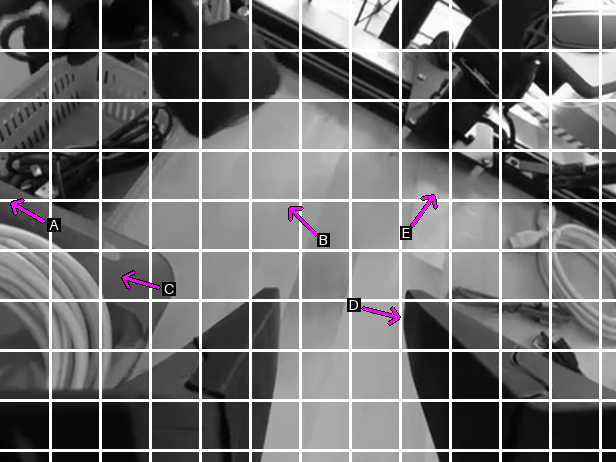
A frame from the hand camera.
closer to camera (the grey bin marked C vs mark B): The grey bin marked C.
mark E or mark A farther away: Mark E.
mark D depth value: 39 centimeters.
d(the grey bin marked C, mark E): 37 centimeters.
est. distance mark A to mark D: 31 centimeters.
